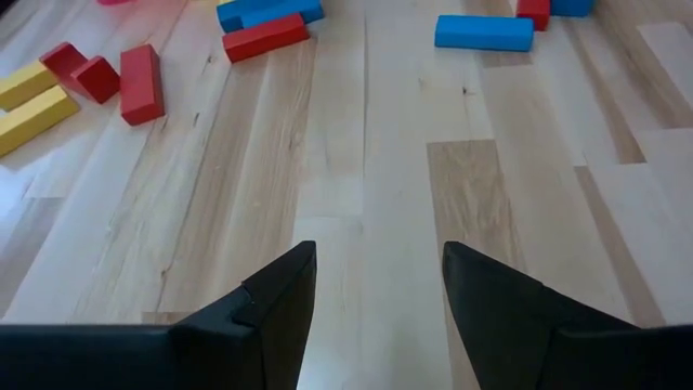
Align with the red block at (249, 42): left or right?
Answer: I'd say left.
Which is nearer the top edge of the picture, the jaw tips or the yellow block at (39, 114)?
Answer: The yellow block at (39, 114) is nearer the top of the picture than the jaw tips.
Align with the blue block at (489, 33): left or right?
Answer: I'd say right.
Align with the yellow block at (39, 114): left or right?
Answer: I'd say left.
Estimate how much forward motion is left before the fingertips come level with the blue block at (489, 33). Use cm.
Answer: Something like 20.8 cm.
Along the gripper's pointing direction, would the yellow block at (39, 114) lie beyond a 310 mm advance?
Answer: Nope.
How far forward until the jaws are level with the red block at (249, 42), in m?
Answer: 0.242 m from the fingertips.
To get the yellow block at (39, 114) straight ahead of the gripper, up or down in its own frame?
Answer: You'd move up.
